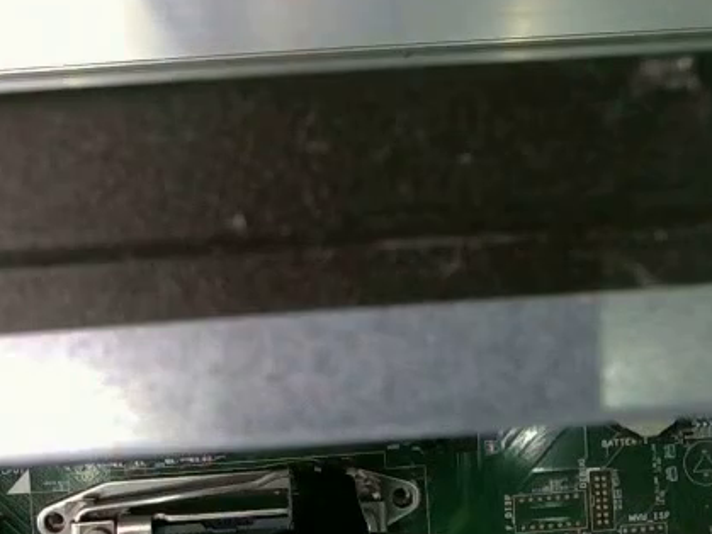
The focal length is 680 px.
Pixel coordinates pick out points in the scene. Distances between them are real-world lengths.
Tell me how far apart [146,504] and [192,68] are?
12.8 cm

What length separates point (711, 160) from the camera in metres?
0.040

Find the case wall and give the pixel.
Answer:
(288, 181)

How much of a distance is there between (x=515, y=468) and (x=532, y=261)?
0.556ft

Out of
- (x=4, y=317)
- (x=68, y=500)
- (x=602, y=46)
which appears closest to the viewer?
(x=4, y=317)

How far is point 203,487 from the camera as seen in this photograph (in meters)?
0.177

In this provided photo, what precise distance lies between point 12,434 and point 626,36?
230 mm

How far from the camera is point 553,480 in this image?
192 mm

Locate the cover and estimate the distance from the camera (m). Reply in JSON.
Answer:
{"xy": [186, 509], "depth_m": 0.176}

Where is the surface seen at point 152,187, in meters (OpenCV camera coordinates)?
(-0.012, -0.005, 0.037)

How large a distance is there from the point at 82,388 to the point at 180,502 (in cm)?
15.9

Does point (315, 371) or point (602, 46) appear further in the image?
point (602, 46)

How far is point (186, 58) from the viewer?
204 millimetres

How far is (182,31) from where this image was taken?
0.204 meters

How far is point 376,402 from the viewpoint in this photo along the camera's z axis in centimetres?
3.3

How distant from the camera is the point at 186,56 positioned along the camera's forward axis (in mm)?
204

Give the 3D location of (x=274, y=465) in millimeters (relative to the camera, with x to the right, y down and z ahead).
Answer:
(-22, 53, 180)

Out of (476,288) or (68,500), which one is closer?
(476,288)

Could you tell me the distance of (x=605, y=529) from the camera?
0.635ft
